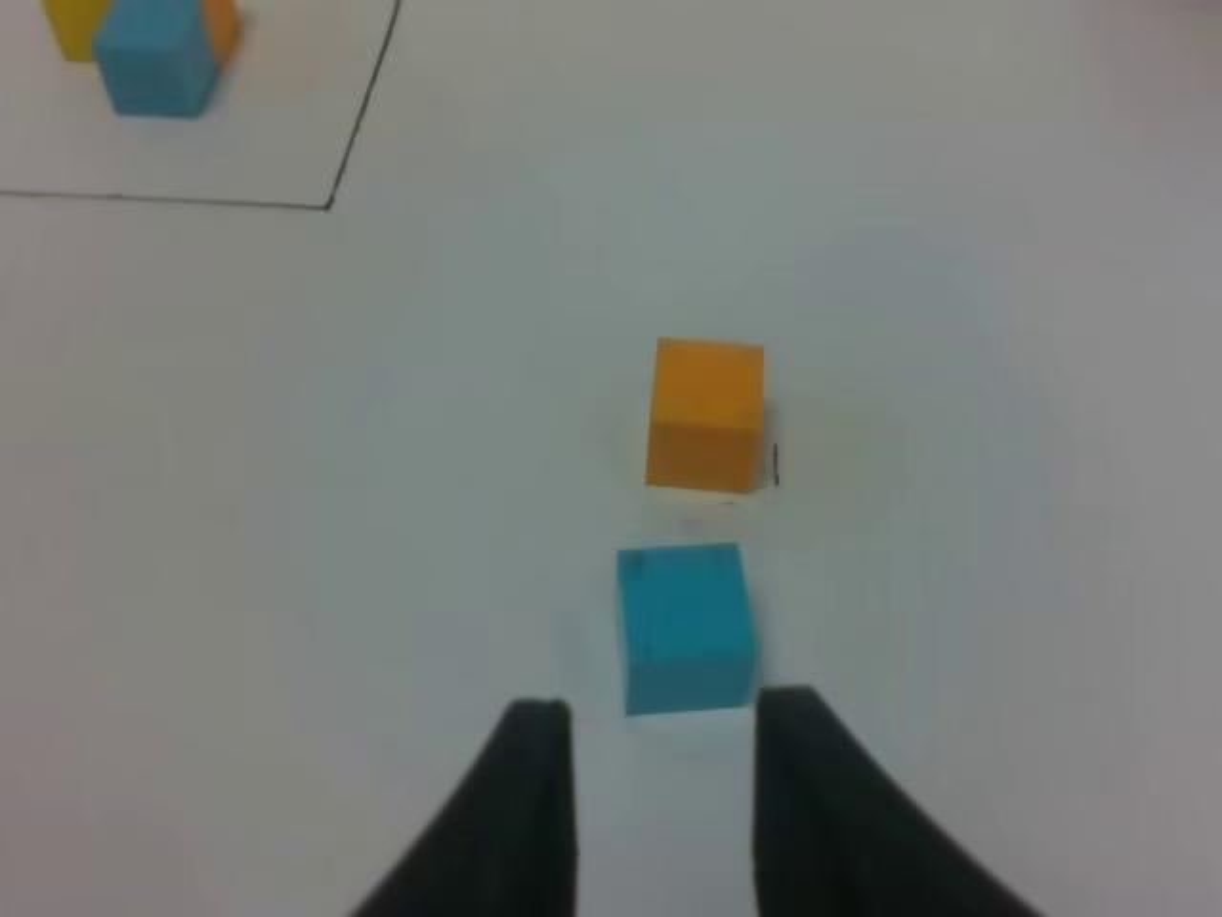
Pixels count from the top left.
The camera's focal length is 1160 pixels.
Q1. Do you know how wide the blue cube at column 686, row 627 is in meters?
A1. 0.041 metres.

Q2. In this picture, how far from the camera is the orange cube at column 709, row 411 in meters?
A2. 0.405 metres.

Q3. i need the depth for the blue cube at column 686, row 627
Answer in meters.
A3. 0.357 metres.

